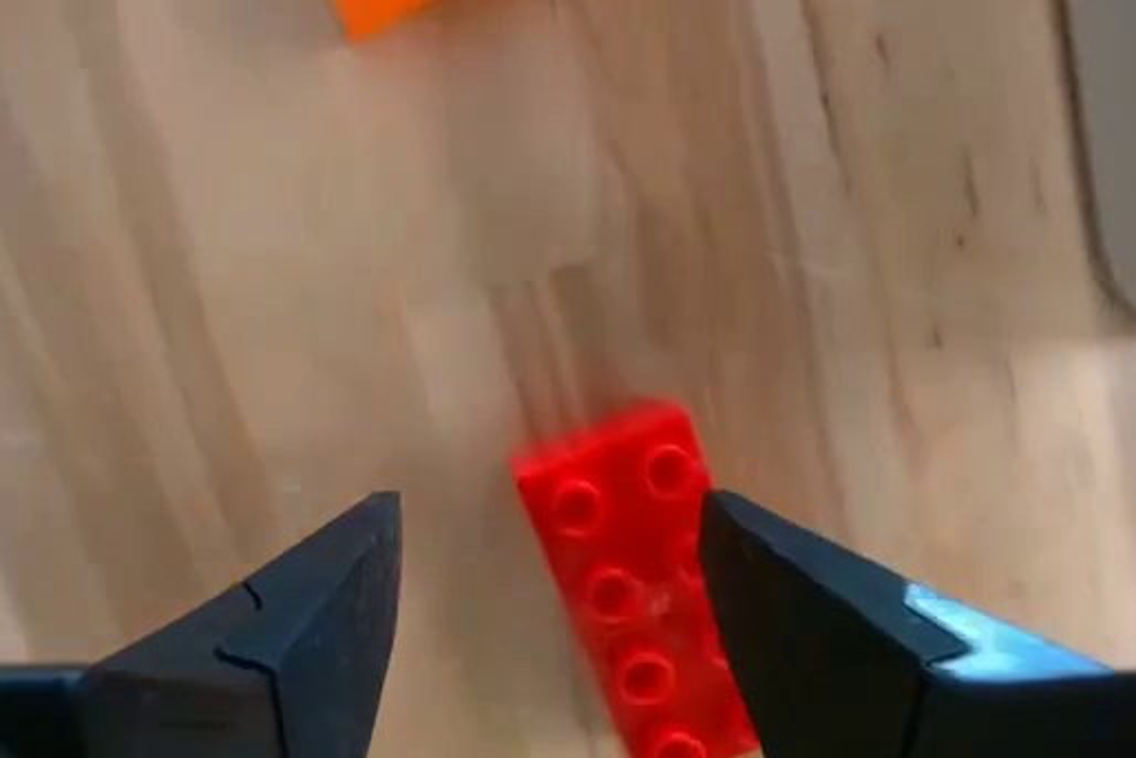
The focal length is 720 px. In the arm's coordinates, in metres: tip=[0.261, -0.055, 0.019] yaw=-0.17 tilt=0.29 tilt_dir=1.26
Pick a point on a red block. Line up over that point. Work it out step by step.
Red block: pixel (613, 485)
Going straight down, the gripper lands at: (545, 489)
Error right in the picture ≈ 0.012 m
Error up in the picture ≈ 0.001 m
Picture right, in the arm's axes = (cos(yaw), sin(yaw)) = (cos(-0.17), sin(-0.17)) = (0.986, -0.169)
Picture up, in the arm's axes = (-sin(yaw), cos(yaw)) = (0.169, 0.986)
Move = error right · picture right + error up · picture up = 0.012 · (0.986, -0.169) + 0.001 · (0.169, 0.986) = (0.012, -0.001) m
Target = tip + move = (0.261, -0.055) + (0.012, -0.001) = (0.273, -0.056) m
Length of the move = √(0.012² + (-0.001)²) = 0.012 m
Lined up before moving (within 0.02 m)? 0.012 < 0.02, so yes
